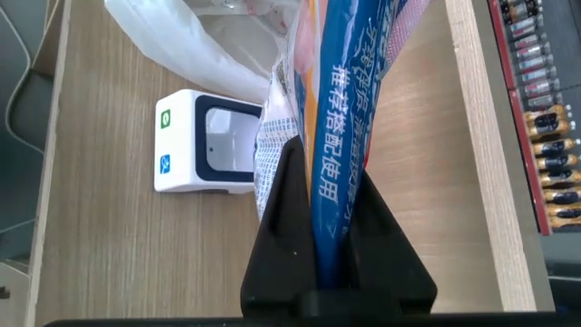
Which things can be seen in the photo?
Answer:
There is a black gripper, a blue printed package, a white box-shaped device, a clear plastic bag and rows of batteries.
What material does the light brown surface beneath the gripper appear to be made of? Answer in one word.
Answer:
Wood
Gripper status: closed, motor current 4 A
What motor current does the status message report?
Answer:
The reported motor current is 4 A.
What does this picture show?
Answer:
A black gripper holds a blue package with white Chinese writing above a wood-grain surface, near a small white device.
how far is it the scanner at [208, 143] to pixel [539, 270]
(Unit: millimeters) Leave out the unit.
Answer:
348
